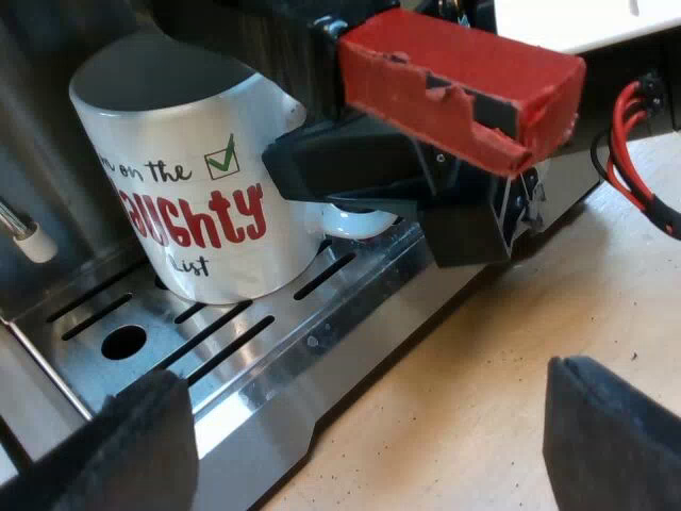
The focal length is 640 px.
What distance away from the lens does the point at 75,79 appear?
243mm

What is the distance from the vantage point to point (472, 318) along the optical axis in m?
0.327

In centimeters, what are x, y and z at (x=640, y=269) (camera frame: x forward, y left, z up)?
(33.6, -15.0, 0.1)

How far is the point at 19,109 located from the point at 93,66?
0.118 ft

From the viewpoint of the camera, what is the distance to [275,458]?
0.257 meters

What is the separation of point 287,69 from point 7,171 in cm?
17.0

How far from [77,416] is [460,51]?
20.2 cm

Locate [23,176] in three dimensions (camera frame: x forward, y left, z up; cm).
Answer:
(26.9, 13.4, 3.9)

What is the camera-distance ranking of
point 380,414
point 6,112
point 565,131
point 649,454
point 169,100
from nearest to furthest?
1. point 649,454
2. point 565,131
3. point 169,100
4. point 6,112
5. point 380,414

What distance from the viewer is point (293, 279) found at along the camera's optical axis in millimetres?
285

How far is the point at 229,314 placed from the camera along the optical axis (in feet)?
0.909

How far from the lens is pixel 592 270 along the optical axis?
1.117 ft

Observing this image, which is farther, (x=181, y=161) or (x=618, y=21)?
(x=181, y=161)

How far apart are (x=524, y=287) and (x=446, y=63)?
23.4cm

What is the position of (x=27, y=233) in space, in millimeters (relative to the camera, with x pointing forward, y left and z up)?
(274, 136, 16)

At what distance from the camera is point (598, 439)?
0.317 ft

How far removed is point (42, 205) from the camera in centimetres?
28.0

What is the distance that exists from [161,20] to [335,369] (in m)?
0.147

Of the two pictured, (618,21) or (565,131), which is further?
(618,21)

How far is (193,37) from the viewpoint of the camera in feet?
0.569

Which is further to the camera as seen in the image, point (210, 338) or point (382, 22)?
point (210, 338)

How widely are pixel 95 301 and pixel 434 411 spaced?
0.160 m

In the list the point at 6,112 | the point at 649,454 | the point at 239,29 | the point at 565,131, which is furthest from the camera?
the point at 6,112
